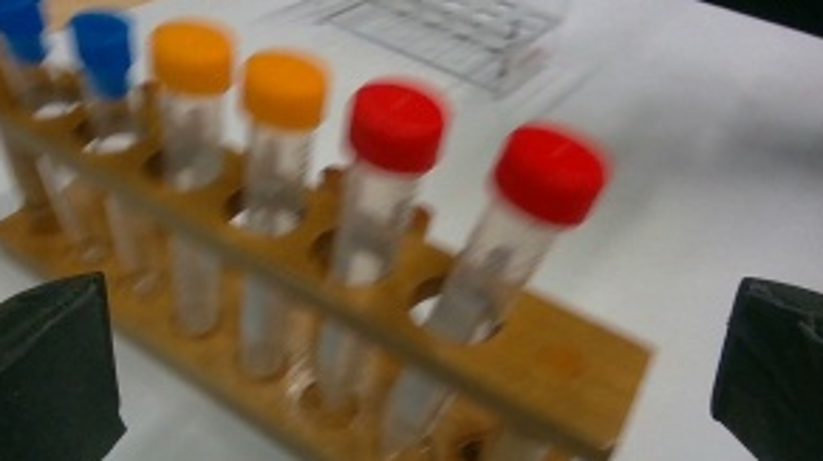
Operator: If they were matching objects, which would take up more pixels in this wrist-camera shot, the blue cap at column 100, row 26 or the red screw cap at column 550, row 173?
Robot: the red screw cap
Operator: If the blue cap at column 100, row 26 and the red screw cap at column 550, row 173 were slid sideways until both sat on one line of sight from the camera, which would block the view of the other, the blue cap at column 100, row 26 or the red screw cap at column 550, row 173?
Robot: the red screw cap
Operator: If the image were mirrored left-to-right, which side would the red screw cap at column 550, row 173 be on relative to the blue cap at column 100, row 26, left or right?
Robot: left
